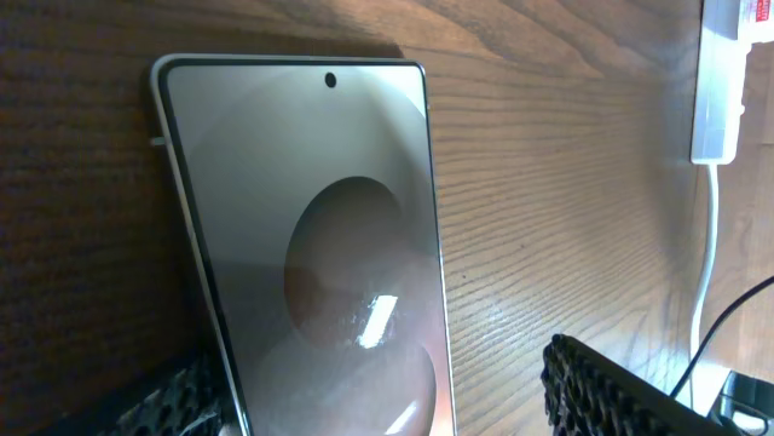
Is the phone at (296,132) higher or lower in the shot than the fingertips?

higher

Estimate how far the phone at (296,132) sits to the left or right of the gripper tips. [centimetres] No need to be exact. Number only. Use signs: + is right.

-2

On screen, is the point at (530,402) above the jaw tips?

no

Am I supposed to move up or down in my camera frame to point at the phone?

up

